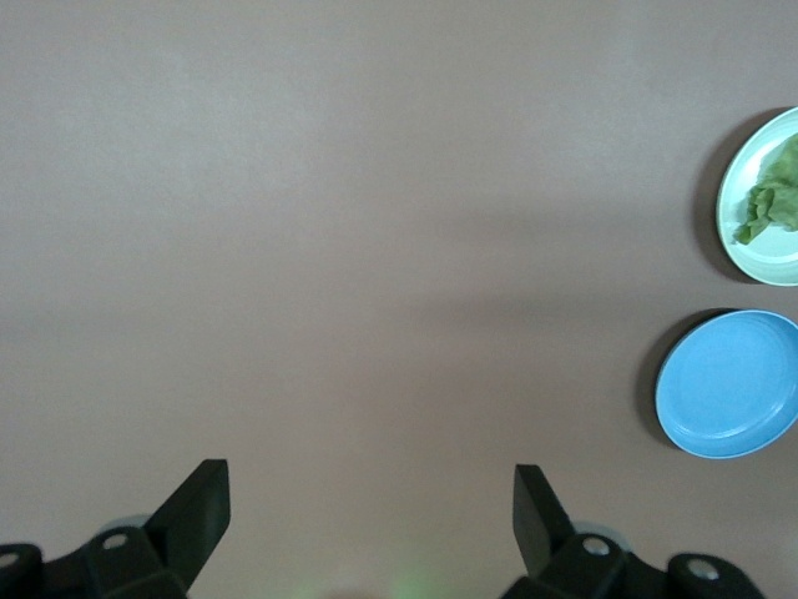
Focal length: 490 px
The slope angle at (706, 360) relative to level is 1 degree.
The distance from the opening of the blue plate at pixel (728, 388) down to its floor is 1.3cm.
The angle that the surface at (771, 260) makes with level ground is 18 degrees.
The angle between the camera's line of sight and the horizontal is 75 degrees.
